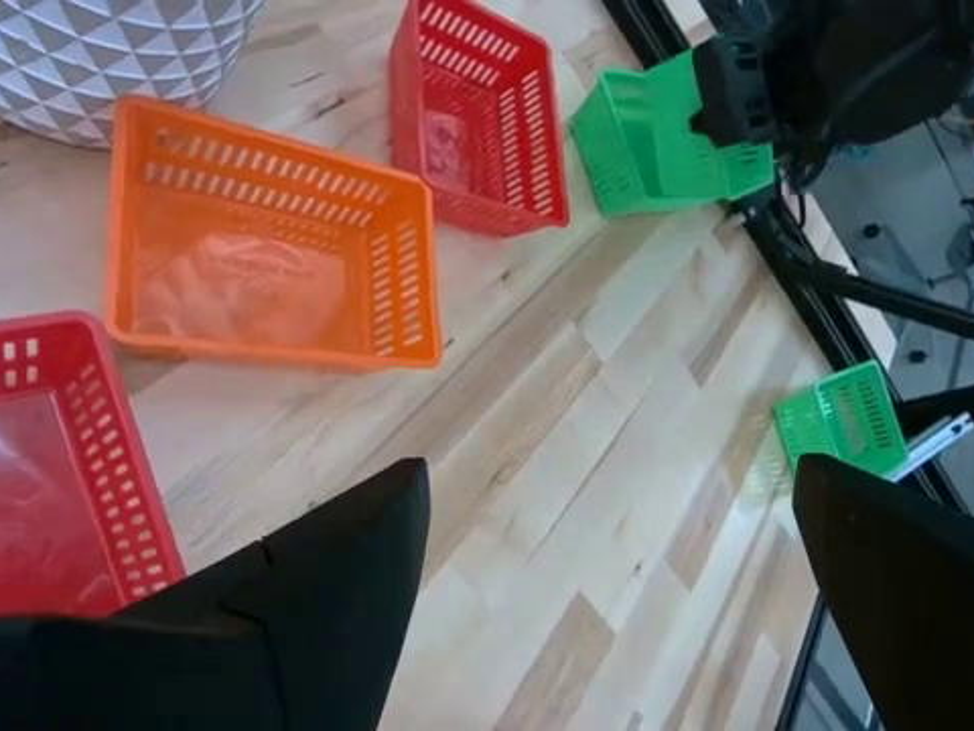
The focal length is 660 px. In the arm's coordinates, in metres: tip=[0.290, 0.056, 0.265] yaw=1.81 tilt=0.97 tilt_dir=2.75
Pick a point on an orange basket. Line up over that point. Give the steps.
Orange basket: at (272, 267)
Going straight down, the gripper lands at: (190, 580)
Offset right in the picture ≈ 0.010 m
Offset up in the picture ≈ 0.168 m
Picture right, in the arm's axes = (cos(yaw), sin(yaw)) = (cos(1.81), sin(1.81)) = (-0.237, 0.972)
Picture up, in the arm's axes = (-sin(yaw), cos(yaw)) = (-0.972, -0.237)
Move = offset right × picture right + offset up × picture up = 0.010 × (-0.237, 0.972) + 0.168 × (-0.972, -0.237) = (-0.166, -0.030) m
Goal = tip + move = (0.290, 0.056) + (-0.166, -0.030) = (0.124, 0.026) m
Distance to move = √((-0.166)² + (-0.030)²) = 0.169 m
Already lined up (within 0.02 m)? 0.169 ≥ 0.02, so no
